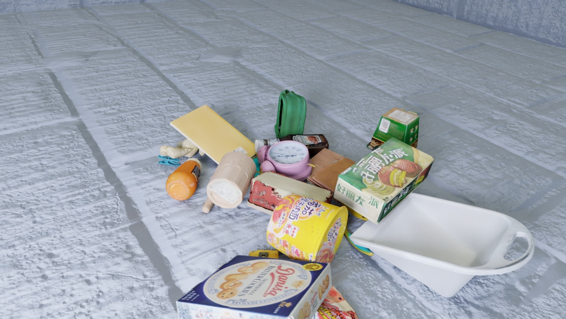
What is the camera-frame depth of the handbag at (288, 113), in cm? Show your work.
Edge pixels: (287, 89), (279, 138)
Actual size across the line of sight ≈ 14.0 cm
Size in the image = √((287 - 279)² + (138 - 89)²) = 50 px
Focal length ≈ 410 px
Depth = focal length · actual size / size in the image = 410 · 14.0 / 50 = 114.8 cm
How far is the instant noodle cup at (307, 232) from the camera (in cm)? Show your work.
Edge pixels: (269, 220), (342, 238)
Actual size across the line of sight ≈ 13.9 cm
Size in the image = √((342 - 269)² + (238 - 220)²) = 75 px
Depth = focal length · actual size / size in the image = 410 · 13.9 / 75 = 76.0 cm
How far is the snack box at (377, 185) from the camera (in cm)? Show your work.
Edge pixels: (349, 208), (414, 147)
Actual size across the line of sight ≈ 19.5 cm
Size in the image = √((414 - 349)² + (208 - 147)²) = 89 px
Depth = focal length · actual size / size in the image = 410 · 19.5 / 89 = 89.8 cm
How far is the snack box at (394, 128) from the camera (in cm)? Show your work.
Edge pixels: (367, 145), (417, 144)
Actual size across the line of sight ≈ 14.1 cm
Size in the image = √((417 - 367)² + (145 - 144)²) = 50 px
Depth = focal length · actual size / size in the image = 410 · 14.1 / 50 = 115.6 cm
